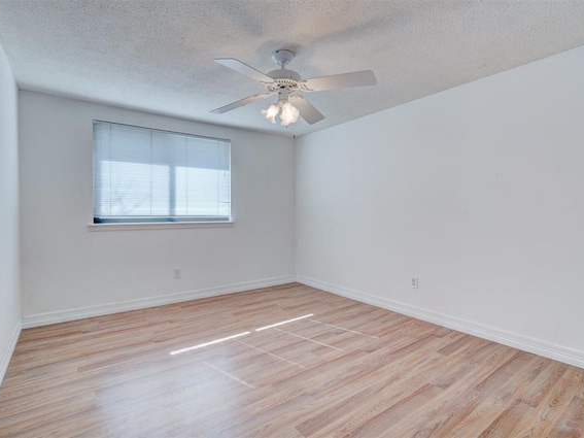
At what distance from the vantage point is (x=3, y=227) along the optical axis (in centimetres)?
220

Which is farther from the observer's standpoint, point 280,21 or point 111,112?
point 111,112

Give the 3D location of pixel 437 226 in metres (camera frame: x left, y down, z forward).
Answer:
(-1.43, 0.07, 3.19)

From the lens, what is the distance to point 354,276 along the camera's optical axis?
405cm

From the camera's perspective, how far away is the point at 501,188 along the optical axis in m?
2.73

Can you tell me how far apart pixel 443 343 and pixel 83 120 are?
406cm

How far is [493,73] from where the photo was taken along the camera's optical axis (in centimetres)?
272

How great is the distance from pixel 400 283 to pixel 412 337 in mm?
768

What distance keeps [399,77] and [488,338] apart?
2.38m

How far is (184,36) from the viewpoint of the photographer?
6.70ft

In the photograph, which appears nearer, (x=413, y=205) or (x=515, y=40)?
(x=515, y=40)

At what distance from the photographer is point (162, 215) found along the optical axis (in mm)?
3760

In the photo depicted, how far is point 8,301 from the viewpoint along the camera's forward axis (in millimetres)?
2374

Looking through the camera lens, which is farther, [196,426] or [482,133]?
[482,133]

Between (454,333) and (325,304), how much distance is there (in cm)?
139

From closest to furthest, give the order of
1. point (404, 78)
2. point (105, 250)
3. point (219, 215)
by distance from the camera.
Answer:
point (404, 78)
point (105, 250)
point (219, 215)

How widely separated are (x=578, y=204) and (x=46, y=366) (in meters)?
3.99

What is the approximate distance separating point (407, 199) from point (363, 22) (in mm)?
1970

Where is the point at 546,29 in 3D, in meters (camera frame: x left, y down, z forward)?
(-1.62, -1.21, 2.08)

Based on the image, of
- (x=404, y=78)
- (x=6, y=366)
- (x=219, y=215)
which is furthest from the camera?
(x=219, y=215)

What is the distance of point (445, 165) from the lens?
10.2ft

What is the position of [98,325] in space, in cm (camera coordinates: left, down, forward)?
(191, 104, 304)

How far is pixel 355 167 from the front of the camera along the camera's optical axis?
13.1 ft
